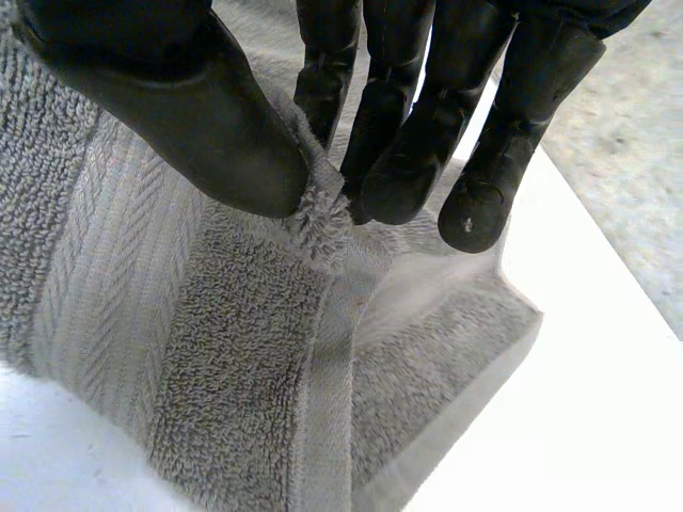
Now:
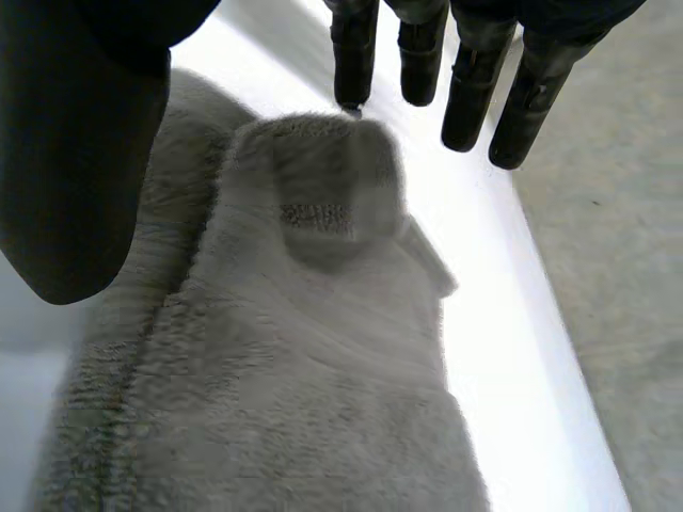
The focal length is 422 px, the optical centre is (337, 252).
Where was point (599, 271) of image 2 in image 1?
out of view
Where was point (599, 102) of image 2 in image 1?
out of view
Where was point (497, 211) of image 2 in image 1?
out of view
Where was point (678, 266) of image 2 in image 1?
out of view
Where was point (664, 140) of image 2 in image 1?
out of view
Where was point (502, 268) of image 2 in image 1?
out of view
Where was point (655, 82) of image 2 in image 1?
out of view
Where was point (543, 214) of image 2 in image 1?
out of view
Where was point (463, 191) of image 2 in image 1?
out of view
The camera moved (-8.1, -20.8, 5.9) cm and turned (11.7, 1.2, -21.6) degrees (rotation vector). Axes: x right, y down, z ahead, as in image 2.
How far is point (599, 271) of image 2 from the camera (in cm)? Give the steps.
In image 1: out of view, so can't triangulate
Estimated depth: about 60.9 cm
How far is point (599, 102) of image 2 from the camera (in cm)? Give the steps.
In image 1: out of view, so can't triangulate
Estimated depth: about 66.4 cm
